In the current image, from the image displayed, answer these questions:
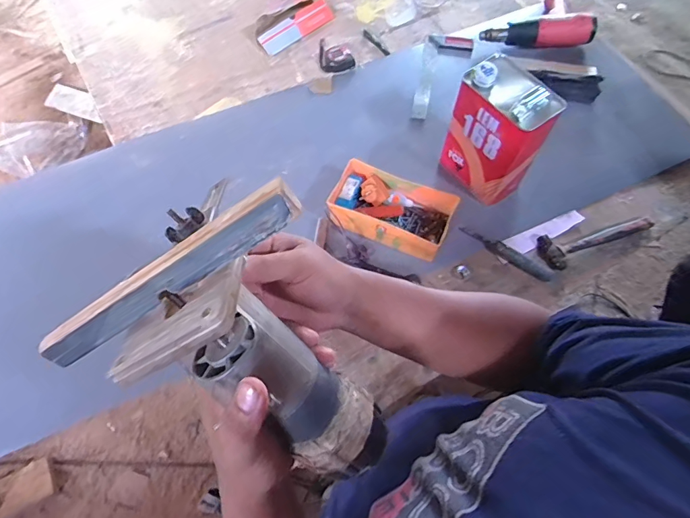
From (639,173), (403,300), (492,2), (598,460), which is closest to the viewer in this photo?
(598,460)

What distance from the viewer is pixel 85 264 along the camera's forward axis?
110.4cm

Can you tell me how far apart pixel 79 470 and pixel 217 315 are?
1646 mm

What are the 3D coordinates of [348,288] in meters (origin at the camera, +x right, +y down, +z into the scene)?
(0.003, 0.026, 0.377)

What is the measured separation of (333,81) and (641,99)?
742 mm

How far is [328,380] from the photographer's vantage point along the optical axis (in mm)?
335

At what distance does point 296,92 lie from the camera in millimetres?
1111

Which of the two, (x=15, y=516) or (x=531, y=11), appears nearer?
(x=531, y=11)

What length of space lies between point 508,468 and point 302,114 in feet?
3.123

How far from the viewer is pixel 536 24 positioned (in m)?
1.139

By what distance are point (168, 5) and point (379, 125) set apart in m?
0.763

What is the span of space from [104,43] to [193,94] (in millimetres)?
336

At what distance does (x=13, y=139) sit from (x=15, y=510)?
1641 mm

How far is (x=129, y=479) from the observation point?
1482 mm

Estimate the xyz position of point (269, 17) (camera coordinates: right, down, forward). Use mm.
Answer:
(-205, -653, 1169)

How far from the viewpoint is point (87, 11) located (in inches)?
48.96

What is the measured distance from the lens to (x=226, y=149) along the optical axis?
102.7 cm

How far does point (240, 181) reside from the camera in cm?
102.0

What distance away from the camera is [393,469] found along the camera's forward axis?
1.369 ft

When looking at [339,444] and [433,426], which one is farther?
[433,426]

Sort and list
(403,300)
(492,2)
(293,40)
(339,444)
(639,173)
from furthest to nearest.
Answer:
(492,2) > (293,40) > (639,173) > (403,300) > (339,444)

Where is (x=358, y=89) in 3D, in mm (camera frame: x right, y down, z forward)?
(34, -436, 1109)

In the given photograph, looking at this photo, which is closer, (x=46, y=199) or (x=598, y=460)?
(x=598, y=460)
